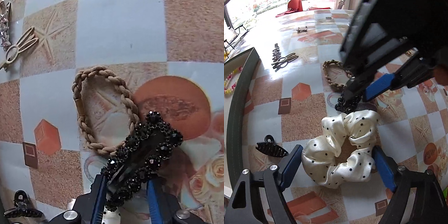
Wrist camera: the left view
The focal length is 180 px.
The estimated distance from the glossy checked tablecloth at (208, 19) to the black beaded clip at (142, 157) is 0.10 metres.
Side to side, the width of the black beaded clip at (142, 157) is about 0.03 metres.
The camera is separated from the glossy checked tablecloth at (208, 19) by 0.09 metres.
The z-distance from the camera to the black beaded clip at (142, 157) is 0.11 metres.
